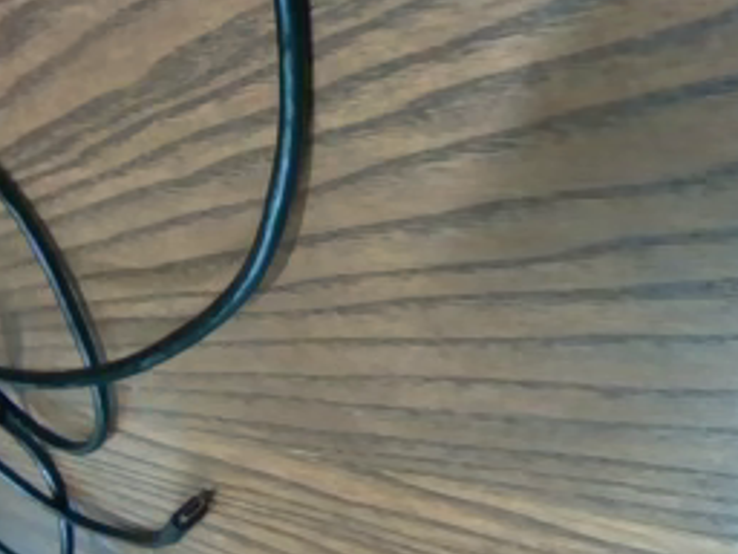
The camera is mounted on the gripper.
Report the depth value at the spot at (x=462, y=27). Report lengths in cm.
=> 14.3 centimetres
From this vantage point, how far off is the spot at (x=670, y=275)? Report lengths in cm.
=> 14.1 centimetres
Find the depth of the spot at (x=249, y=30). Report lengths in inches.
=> 6.8 inches
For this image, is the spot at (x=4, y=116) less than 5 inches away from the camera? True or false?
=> false
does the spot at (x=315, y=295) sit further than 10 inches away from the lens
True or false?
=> false
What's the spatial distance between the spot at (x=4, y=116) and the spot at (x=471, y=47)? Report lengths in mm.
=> 148 millimetres
